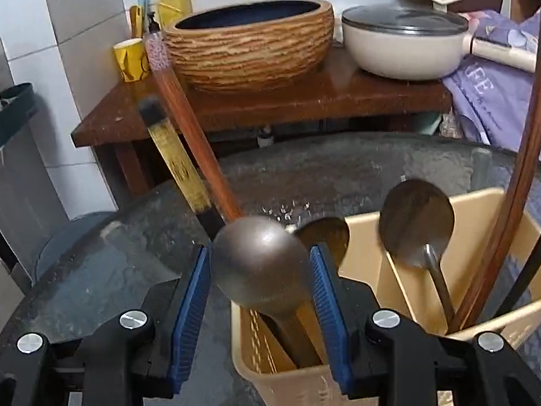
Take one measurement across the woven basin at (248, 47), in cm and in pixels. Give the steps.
Actual size ≈ 33.4 cm
Opposite edges: (172, 56), (332, 36)
Size in pixels = √((332 − 172)² + (56 − 36)²) = 161 px
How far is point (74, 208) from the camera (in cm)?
88.5
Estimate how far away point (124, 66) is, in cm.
87.1
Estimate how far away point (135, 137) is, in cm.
69.1
